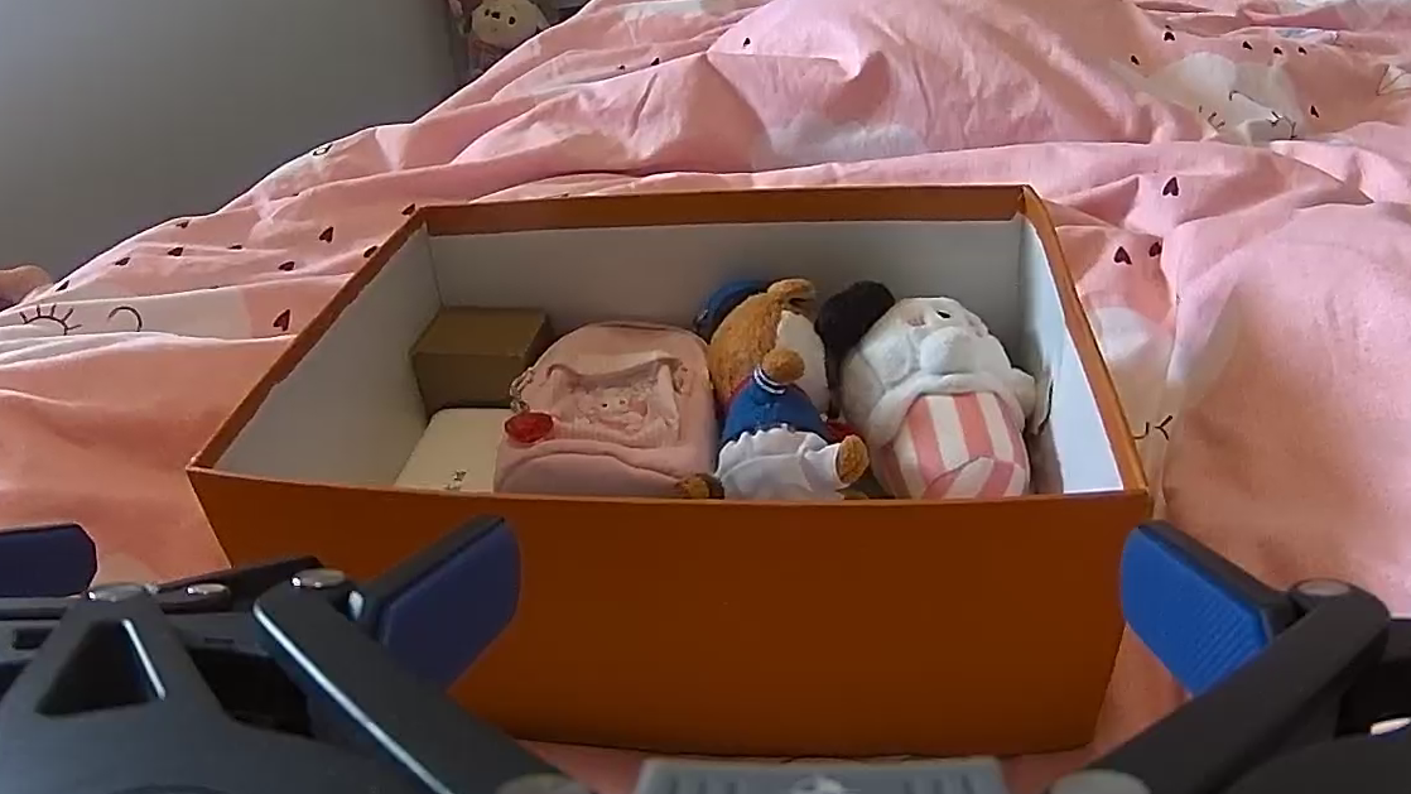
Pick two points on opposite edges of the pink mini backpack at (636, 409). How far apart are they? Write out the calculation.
True span ≈ 8.3 cm
Opposite edges: (515, 409), (714, 409)
Span in pixels = 714 - 515 = 199 px
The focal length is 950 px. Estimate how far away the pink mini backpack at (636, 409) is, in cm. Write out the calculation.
Distance from the camera = focal length × true span / span in pixels = 950 × 8.3 / 199 = 39.6 cm
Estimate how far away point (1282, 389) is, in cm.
34.4
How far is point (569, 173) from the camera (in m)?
0.71
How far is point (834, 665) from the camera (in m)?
0.26
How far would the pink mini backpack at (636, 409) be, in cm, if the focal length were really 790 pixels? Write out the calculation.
Distance from the camera = focal length × true span / span in pixels = 790 × 8.3 / 199 = 32.9 cm
